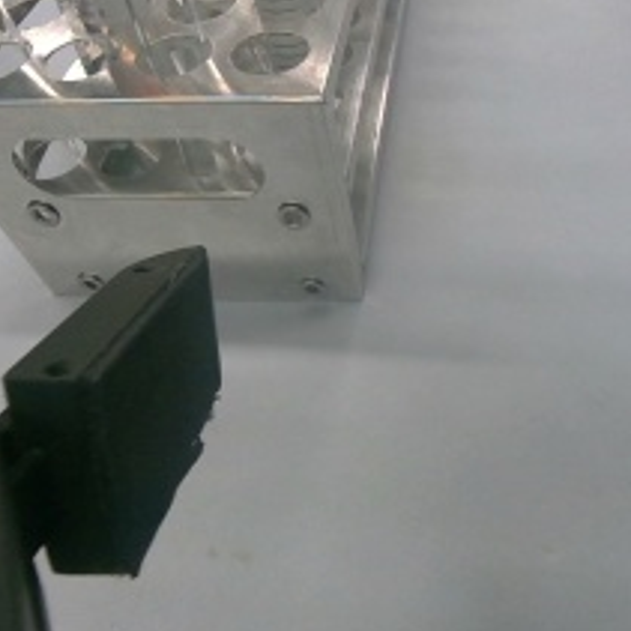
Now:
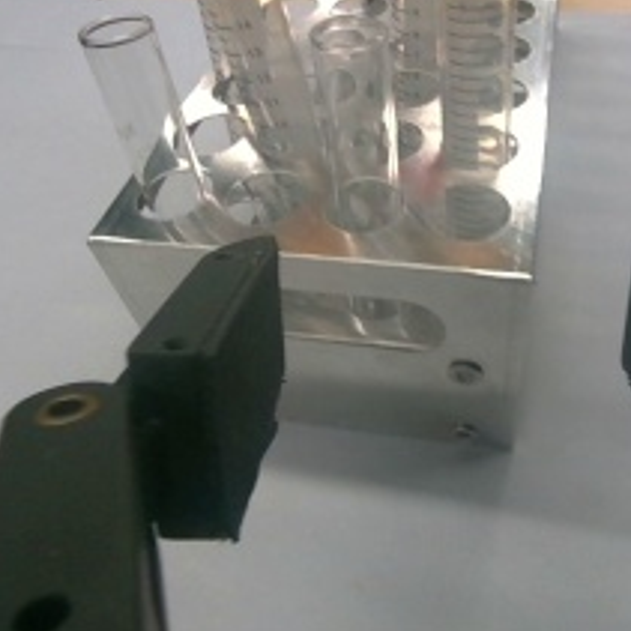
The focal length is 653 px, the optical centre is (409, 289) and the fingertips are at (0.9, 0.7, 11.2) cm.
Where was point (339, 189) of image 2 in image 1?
[153, 46]
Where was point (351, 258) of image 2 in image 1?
[160, 98]
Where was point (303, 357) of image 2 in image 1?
[145, 219]
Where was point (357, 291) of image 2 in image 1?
[173, 133]
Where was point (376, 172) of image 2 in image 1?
[189, 30]
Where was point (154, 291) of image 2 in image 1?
out of view
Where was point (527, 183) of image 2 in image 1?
[329, 28]
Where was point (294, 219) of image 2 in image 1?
[110, 74]
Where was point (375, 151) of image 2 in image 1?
[190, 12]
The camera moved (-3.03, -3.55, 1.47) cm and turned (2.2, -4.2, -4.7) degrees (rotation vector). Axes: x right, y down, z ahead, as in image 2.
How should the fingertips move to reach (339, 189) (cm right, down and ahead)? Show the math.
Match in image 1: (153, 46)
Lens distortion: small
With the camera's turn undone = (153, 46) rotated by (-2.2, 4.2, 4.7) degrees = (229, 62)
Disparity in y = 62 - 189 = -127 px
Pixels from centre = 62 - 289 = -227 px
Depth = (focal length * move down - pixels from centre * move ahead) / disparity = (653 * (-3.55) - (-227) * 1.47) / (-127) = (-2318.15 - (-333.69)) / (-127) = -1984.46 / (-127) = 15.6 cm
Right of the camera = (x - centre x) * depth / focal length = (339 - 409) * 15.6 / 653 = -1.7 cm
Down from the camera = (y - centre y) * depth / focal length = (189 - 289) * 15.6 / 653 = -2.4 cm
From the fingertips = (right, down, depth) - fingertips = (-1.7, -2.4, 15.6) - (0.9, 0.7, 11.2) = (-2.6, -3.1, 4.4) cm
Between the fingers? no
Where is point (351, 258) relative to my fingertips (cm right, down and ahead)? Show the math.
Match in image 1: (160, 98)
Lens distortion: small
With the camera's turn undone = (160, 98) rotated by (-2.2, 4.2, 4.7) degrees = (230, 112)
Disparity in y = 112 - 258 = -146 px
Pixels from centre = 112 - 289 = -177 px
Depth = (focal length * move down - pixels from centre * move ahead) / disparity = (653 * (-3.55) - (-177) * 1.47) / (-146) = (-2318.15 - (-260.19)) / (-146) = -2057.96 / (-146) = 14.1 cm
Right of the camera = (x - centre x) * depth / focal length = (351 - 409) * 14.1 / 653 = -1.3 cm
Down from the camera = (y - centre y) * depth / focal length = (258 - 289) * 14.1 / 653 = -0.7 cm
From the fingertips = (right, down, depth) - fingertips = (-1.3, -0.7, 14.1) - (0.9, 0.7, 11.2) = (-2.2, -1.4, 2.9) cm
Between the fingers? no
